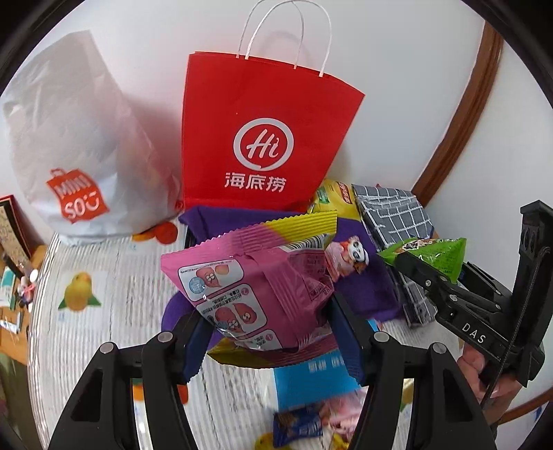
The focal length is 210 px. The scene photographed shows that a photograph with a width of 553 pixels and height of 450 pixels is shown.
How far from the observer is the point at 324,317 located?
102 mm

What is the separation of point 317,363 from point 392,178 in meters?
0.57

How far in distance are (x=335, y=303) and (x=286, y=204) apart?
0.936 feet

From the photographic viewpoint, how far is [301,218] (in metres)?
0.12

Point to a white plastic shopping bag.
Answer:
(73, 145)

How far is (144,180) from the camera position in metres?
0.25

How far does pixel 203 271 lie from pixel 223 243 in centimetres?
1.8

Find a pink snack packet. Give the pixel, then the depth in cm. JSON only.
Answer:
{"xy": [255, 287], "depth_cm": 8.7}

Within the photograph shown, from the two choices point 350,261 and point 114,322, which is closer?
point 114,322

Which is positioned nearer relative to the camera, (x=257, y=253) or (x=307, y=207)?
(x=257, y=253)

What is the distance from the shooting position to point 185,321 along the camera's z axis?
0.273 feet

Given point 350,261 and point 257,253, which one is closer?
point 257,253

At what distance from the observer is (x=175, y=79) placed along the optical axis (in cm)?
24.6

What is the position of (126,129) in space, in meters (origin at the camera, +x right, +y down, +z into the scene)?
(-0.181, -0.137, 0.190)

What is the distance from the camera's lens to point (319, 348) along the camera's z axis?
0.12 metres

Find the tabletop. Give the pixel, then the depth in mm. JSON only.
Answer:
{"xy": [103, 311], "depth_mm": 211}

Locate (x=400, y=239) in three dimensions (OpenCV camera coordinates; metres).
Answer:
(0.299, -0.003, 0.434)

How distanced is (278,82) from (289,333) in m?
0.25

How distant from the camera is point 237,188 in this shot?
32.5cm

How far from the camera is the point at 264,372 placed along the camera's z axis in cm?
20.9
